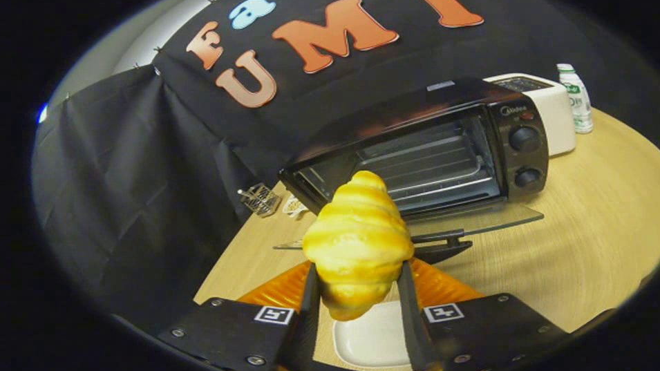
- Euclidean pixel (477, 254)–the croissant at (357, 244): 20.4 cm
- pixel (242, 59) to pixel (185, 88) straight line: 44.8 cm
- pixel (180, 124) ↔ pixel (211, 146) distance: 25.2 cm
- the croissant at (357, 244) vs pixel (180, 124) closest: The croissant at (357, 244)
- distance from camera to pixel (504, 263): 18.8 cm
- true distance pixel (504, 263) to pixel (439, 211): 12.8 cm
